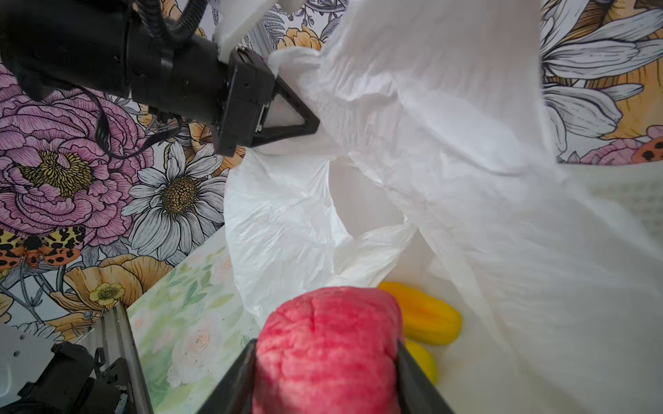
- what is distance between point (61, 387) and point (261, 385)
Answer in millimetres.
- about 432 mm
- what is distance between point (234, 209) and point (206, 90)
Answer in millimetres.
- about 116 mm
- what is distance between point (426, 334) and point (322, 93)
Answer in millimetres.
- about 270 mm
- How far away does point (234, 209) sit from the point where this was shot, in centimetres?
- about 25.3 cm
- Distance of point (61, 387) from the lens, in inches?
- about 12.1 in
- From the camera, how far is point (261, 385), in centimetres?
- about 7.8 cm
